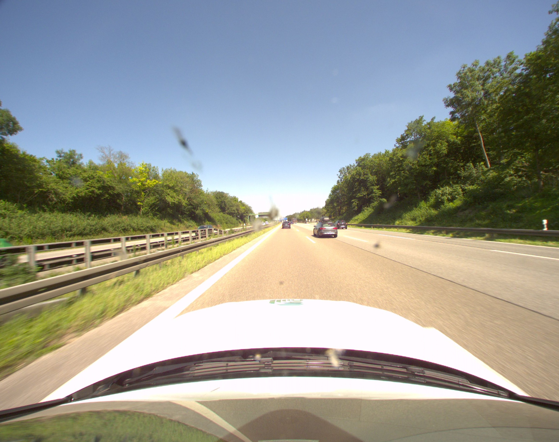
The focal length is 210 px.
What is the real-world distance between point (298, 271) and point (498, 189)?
2592 centimetres

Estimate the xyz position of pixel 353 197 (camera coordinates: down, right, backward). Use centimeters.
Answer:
(-594, 1910, -5706)

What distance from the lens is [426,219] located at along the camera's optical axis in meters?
26.4

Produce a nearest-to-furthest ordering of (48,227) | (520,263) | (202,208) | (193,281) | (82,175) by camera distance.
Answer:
(193,281) < (520,263) < (48,227) < (82,175) < (202,208)

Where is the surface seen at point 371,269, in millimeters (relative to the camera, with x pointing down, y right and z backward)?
(1471, 2638, -6277)

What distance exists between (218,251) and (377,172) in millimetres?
64039

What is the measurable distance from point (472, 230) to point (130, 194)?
54.9 meters

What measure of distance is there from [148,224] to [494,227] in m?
49.0

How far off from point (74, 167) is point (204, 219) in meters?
41.7

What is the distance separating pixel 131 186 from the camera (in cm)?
4125

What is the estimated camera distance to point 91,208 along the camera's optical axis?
33607 millimetres

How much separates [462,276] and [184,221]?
6245 cm

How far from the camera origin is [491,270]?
5.89 metres

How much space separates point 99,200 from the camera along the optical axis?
111 ft

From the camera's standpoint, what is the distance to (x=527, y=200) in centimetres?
1777

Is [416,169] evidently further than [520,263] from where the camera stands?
Yes

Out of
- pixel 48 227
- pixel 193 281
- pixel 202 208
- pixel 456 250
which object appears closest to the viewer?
pixel 193 281

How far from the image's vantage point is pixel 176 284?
16.4ft

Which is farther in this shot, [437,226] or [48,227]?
[48,227]

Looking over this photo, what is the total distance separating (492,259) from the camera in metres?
7.37

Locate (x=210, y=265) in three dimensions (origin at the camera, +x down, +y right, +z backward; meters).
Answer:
(1.56, -2.52, -7.21)

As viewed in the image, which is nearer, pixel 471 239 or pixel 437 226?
pixel 471 239

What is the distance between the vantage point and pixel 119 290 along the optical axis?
3912 mm
